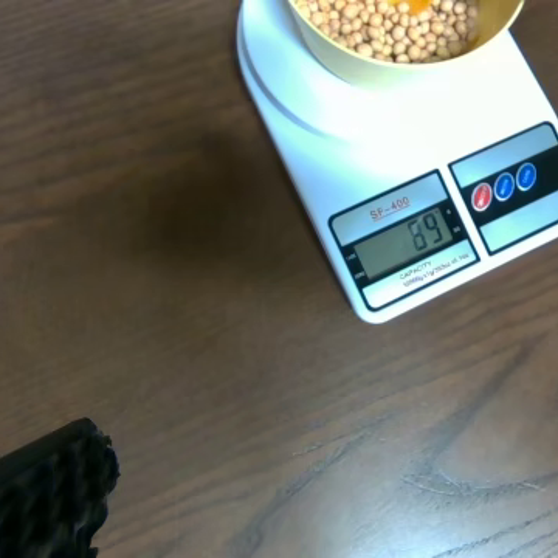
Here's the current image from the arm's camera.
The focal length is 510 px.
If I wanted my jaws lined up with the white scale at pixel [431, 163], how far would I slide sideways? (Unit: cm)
Right 4.2 cm.
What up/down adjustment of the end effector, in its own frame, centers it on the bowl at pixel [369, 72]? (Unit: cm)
Up 5.7 cm.
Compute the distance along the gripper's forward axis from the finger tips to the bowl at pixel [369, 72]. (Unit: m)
0.169 m.
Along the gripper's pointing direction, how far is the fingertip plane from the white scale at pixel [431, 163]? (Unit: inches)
8.0 in.
